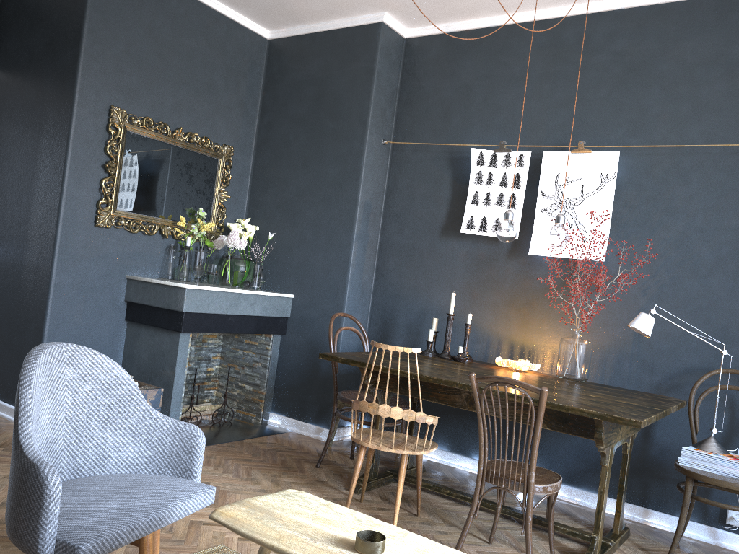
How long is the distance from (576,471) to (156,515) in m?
2.75

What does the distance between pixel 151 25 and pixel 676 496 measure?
4293 millimetres

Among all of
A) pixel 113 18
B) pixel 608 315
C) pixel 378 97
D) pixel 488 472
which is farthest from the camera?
pixel 378 97

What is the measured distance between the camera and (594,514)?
357cm

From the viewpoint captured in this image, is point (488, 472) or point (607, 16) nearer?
point (488, 472)

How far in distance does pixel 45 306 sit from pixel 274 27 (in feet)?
8.82

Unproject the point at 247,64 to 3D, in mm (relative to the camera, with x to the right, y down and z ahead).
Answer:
(-939, -1720, 4942)

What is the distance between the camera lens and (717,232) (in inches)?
136

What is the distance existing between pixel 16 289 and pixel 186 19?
2143 millimetres

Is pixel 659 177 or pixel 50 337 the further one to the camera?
pixel 50 337

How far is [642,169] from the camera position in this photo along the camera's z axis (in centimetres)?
370

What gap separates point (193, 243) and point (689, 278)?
3282 mm

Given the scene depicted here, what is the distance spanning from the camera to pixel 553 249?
3.84 metres

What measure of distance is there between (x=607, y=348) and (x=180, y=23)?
3521mm

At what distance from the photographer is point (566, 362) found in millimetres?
3538

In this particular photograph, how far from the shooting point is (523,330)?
4.03 meters

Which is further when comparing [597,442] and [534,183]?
[534,183]

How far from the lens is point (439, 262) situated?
4409mm

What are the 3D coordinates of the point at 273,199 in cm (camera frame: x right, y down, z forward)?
(-74, -68, 492)

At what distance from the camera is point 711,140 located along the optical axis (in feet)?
11.5

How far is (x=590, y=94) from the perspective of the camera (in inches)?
154

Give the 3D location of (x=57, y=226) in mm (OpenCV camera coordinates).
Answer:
(-1882, -364, 3859)

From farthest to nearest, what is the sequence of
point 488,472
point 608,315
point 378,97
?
point 378,97 > point 608,315 > point 488,472
